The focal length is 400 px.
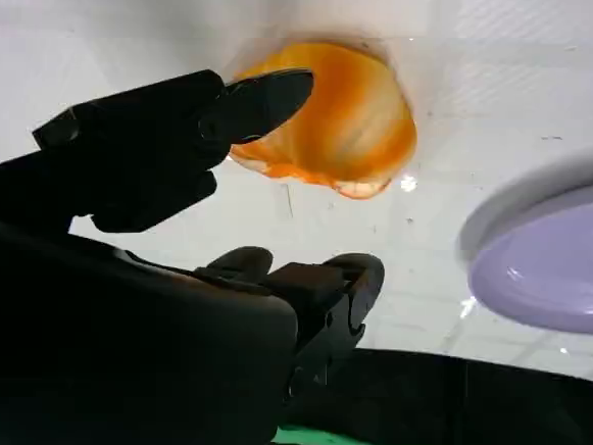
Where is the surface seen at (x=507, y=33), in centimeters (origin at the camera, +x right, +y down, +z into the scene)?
(9.2, -8.3, 17.0)

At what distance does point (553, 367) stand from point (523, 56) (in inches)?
17.77

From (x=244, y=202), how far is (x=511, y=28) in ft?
0.70

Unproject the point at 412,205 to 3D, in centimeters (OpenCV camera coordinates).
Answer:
(8.1, -1.2, 27.8)

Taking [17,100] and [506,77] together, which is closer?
[506,77]

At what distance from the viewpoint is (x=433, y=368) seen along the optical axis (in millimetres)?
773

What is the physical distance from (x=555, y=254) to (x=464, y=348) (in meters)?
0.23

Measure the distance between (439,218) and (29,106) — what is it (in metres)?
0.30

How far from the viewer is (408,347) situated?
1.665ft

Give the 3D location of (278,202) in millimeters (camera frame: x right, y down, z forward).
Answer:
(-14, -15, 310)

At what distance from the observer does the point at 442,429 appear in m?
0.73

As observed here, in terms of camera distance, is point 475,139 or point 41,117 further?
point 41,117

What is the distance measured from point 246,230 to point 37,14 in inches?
8.10

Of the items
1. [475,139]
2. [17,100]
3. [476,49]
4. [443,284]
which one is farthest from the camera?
[443,284]

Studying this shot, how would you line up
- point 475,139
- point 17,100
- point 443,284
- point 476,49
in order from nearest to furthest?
1. point 476,49
2. point 475,139
3. point 17,100
4. point 443,284

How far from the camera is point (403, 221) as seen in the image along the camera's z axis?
296 mm

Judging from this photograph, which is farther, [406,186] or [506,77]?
[406,186]

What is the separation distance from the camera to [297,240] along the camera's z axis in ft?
1.15

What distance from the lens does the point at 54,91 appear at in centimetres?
26.1

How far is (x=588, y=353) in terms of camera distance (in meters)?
0.42

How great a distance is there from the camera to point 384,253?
0.34 meters

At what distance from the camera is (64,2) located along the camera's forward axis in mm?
209

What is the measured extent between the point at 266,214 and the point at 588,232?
227 millimetres
